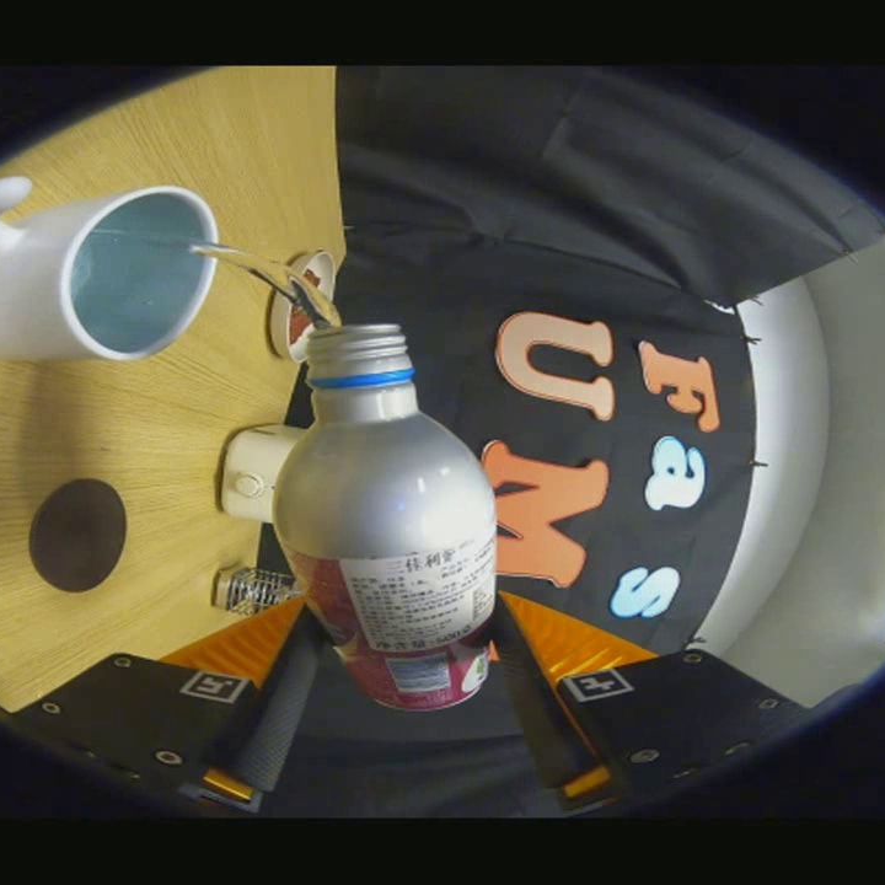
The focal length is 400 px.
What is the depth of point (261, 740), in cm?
6.6
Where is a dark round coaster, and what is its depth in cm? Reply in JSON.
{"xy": [82, 524], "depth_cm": 22.1}
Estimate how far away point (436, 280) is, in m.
0.774
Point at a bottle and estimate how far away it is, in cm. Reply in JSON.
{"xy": [382, 508], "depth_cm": 9.5}
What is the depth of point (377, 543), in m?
0.095
